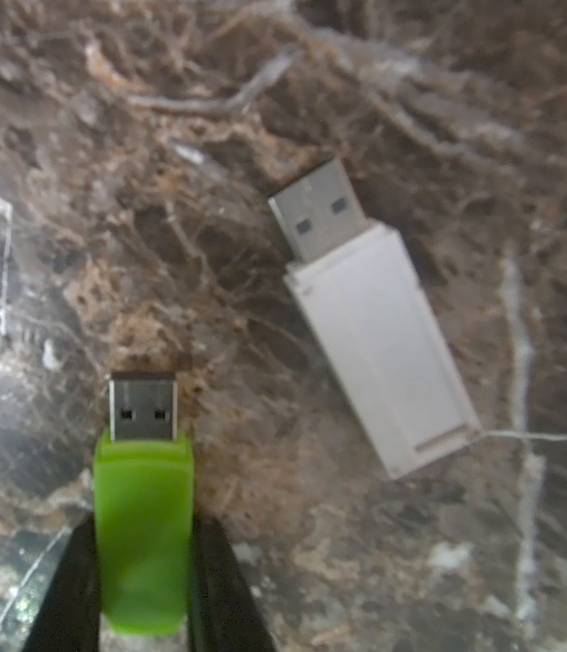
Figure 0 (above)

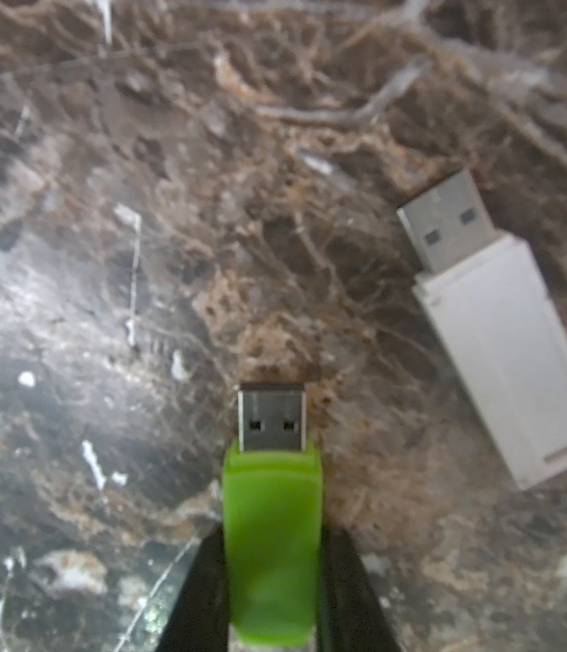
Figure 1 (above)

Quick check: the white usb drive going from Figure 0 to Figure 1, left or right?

Right

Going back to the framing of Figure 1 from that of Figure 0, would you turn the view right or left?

Left

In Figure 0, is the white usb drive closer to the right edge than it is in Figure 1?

No

